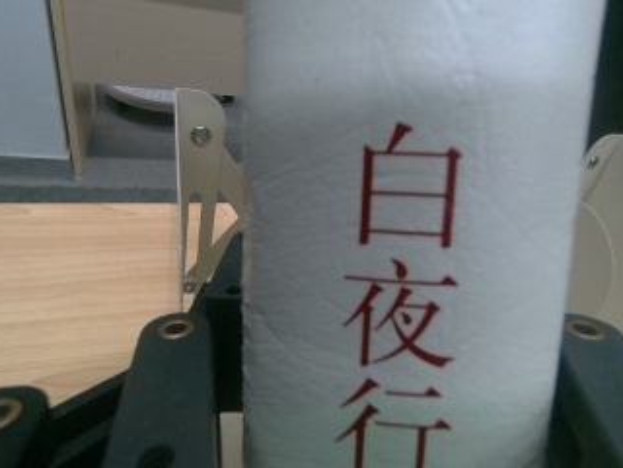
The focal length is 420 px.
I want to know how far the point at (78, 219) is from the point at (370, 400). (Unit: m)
Roughly 0.363 meters
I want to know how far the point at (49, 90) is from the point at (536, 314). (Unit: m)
Roughly 1.425 meters
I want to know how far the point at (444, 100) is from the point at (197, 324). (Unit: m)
Roughly 0.055 meters
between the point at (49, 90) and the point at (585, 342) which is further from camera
The point at (49, 90)
